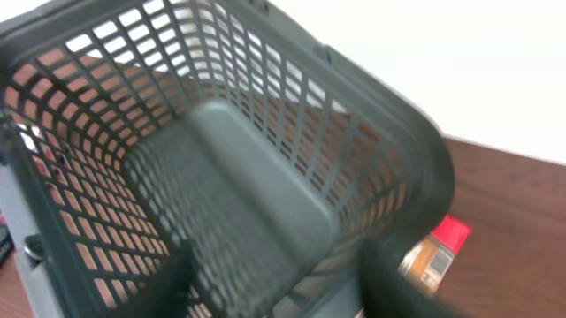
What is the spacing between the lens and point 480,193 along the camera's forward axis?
0.49m

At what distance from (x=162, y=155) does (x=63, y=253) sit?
31.3 centimetres

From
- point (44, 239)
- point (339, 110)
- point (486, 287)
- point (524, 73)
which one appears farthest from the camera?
point (486, 287)

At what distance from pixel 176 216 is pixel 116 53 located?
0.831 feet

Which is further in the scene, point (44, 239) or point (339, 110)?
point (339, 110)

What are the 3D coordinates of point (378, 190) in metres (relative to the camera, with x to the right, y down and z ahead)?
(0.109, 0.036, 0.319)

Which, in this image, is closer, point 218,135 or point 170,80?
point 170,80

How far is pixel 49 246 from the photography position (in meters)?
0.20

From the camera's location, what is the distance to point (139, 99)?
0.46m

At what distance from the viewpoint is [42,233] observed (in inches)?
8.16

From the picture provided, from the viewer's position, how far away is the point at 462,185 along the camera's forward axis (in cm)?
49.8

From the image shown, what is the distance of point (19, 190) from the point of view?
22.3 cm

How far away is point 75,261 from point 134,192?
0.912ft

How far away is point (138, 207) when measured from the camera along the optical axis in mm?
454

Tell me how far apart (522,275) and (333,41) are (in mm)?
461

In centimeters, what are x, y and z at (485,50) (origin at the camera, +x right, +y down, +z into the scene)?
(27.3, -14.2, 37.8)

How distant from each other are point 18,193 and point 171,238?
24.1 centimetres

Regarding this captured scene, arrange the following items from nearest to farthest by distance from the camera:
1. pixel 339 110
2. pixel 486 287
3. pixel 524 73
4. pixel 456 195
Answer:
1. pixel 339 110
2. pixel 524 73
3. pixel 486 287
4. pixel 456 195

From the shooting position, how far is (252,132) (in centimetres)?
51.5

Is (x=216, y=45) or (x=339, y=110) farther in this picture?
(x=216, y=45)

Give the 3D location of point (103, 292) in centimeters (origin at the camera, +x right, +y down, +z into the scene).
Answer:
(-13.5, 10.3, 21.6)

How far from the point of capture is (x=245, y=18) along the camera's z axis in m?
0.33

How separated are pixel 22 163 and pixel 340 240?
1.232 ft
